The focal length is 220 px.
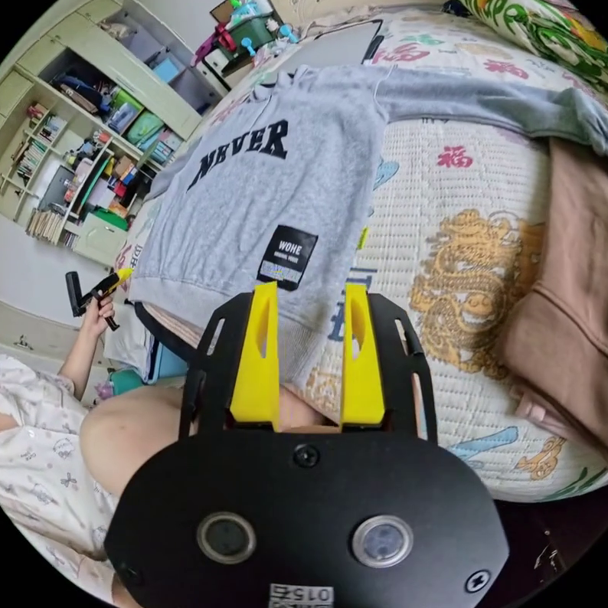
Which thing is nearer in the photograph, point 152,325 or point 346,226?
point 346,226

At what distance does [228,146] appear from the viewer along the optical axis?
645mm

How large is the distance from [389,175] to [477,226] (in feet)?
0.64

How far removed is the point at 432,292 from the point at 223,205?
0.54 m

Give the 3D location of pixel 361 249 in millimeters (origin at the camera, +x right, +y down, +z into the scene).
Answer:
(97, -93, 353)

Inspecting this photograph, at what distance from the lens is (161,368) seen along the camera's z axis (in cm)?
117.3

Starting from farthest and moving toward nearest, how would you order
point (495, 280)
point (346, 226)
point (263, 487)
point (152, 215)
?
point (152, 215), point (346, 226), point (495, 280), point (263, 487)

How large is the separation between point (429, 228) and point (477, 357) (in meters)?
0.21

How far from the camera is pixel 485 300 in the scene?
239mm

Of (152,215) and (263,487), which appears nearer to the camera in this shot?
(263,487)

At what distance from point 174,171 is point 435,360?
54.18 inches

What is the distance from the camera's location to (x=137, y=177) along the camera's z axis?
2.47 m

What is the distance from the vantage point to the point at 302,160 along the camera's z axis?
17.28 inches

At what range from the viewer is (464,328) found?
9.70 inches

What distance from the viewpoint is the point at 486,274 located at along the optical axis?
243 mm

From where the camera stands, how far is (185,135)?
2694 mm

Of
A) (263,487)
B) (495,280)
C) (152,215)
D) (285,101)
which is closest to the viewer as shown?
(263,487)

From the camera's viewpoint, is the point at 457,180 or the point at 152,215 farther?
the point at 152,215

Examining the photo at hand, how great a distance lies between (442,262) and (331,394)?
0.850ft

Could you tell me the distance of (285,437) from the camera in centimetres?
5.2

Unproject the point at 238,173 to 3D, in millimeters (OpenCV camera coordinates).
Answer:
(-191, -375, 541)

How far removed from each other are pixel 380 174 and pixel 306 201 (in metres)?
0.16

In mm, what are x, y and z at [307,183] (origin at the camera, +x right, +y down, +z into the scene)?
(7, -254, 414)
